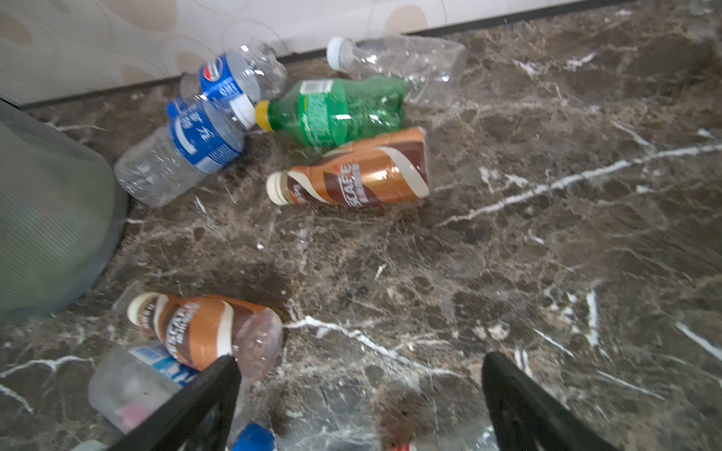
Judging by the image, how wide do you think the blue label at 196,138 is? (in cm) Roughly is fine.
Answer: approx. 4 centimeters
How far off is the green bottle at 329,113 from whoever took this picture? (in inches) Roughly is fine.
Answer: approx. 9 inches
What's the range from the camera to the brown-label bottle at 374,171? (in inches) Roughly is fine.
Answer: approx. 8 inches
